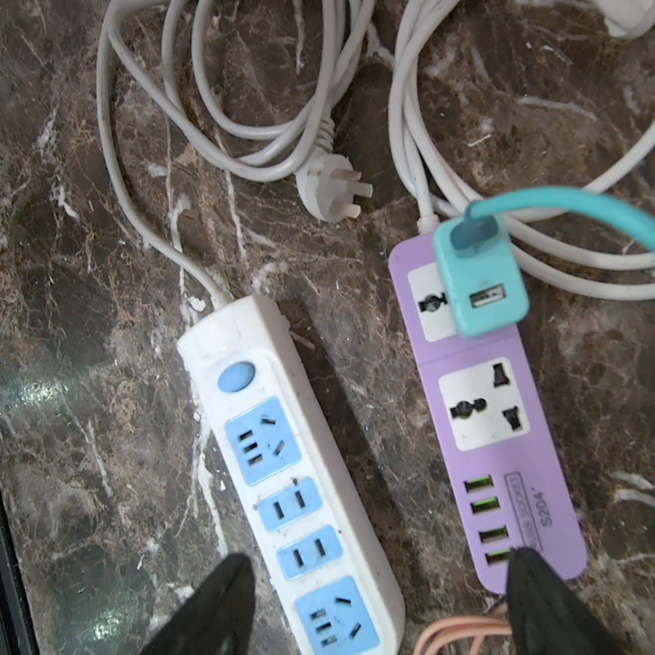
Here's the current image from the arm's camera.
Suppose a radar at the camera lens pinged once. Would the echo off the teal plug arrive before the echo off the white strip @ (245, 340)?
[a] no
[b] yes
b
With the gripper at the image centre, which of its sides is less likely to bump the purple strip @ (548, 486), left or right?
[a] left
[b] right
a
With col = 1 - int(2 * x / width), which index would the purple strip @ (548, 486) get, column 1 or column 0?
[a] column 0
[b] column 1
a
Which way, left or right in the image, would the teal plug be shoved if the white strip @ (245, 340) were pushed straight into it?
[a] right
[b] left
a
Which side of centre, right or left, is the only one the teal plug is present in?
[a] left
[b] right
b
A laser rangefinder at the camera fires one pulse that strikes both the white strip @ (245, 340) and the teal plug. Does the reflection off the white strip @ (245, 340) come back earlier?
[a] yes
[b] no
b
